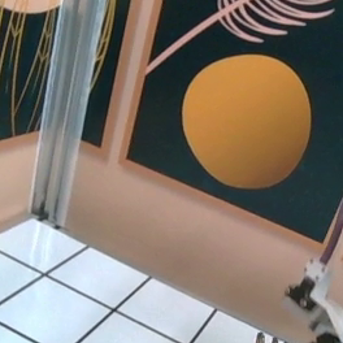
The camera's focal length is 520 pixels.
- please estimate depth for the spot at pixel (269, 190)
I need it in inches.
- 27.2 inches.
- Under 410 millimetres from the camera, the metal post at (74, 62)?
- No.
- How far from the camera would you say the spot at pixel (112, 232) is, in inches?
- 32.1 inches.
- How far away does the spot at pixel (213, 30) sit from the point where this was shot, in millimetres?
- 670 millimetres.
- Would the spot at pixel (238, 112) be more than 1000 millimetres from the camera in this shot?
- No.
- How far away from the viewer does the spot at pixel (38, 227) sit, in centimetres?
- 74.6 centimetres.
